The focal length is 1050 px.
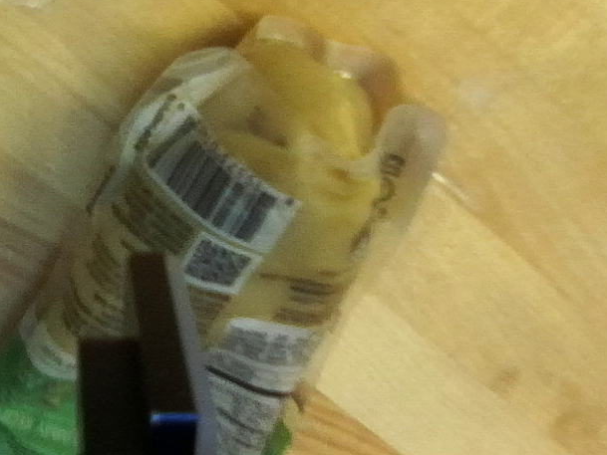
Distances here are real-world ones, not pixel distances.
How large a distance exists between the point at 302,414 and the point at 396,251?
49 mm

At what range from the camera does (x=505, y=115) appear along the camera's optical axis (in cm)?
23.0

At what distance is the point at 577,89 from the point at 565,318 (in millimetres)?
55

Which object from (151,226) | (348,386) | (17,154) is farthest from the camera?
(348,386)

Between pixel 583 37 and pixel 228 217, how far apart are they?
8.0cm

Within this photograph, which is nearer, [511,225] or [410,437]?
[511,225]

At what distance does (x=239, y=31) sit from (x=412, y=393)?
3.95 inches

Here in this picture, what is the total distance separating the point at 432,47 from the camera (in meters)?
0.221

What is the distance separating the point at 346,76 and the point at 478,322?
2.85 inches

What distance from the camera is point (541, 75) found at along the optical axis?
226 mm

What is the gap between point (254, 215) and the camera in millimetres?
194

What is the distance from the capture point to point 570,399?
266 mm

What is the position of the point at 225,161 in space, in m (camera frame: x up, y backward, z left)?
(0.012, -0.194, 0.014)

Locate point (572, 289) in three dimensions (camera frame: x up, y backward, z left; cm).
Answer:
(-1.4, -25.1, -5.7)

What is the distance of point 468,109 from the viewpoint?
228 mm

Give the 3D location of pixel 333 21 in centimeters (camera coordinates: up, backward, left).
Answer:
(4.1, -21.6, -0.5)

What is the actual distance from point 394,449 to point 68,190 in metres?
0.105

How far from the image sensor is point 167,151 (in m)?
0.200

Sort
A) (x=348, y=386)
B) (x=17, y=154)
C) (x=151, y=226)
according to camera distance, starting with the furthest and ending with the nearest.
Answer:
(x=348, y=386)
(x=17, y=154)
(x=151, y=226)

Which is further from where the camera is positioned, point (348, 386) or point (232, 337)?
point (348, 386)

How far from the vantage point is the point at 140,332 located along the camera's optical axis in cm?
12.6

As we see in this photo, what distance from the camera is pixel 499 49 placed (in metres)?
0.222
